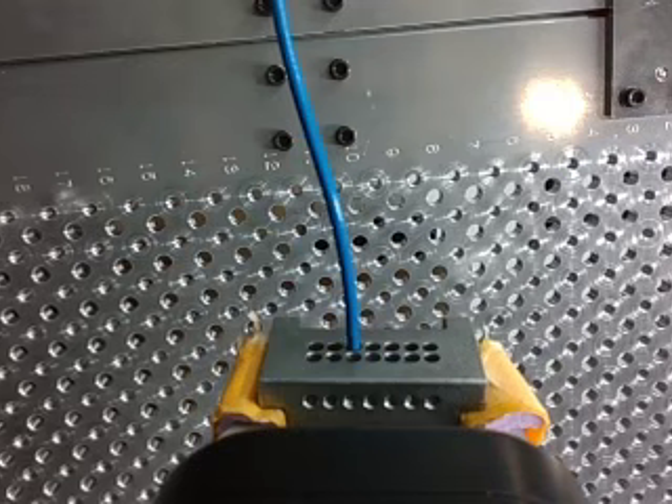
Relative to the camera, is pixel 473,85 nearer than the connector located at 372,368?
No

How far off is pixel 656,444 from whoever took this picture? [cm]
Around 35.7 cm

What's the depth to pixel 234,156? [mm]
Around 312 mm

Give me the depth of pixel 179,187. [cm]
Around 31.6 cm

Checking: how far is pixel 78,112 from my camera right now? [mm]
Around 306 mm

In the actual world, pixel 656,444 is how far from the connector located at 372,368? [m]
Around 0.313 m

